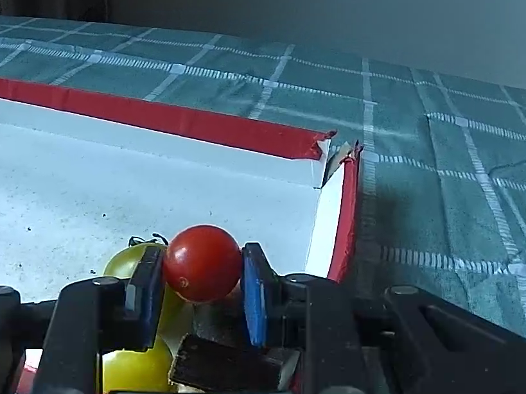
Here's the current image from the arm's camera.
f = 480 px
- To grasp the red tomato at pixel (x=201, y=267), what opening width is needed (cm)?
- Approximately 2.2 cm
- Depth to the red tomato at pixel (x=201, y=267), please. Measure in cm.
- Approximately 12.5 cm
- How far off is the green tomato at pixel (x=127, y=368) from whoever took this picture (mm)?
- Approximately 132 mm
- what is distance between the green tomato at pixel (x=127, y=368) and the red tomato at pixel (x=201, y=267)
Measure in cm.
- Approximately 4.2 cm
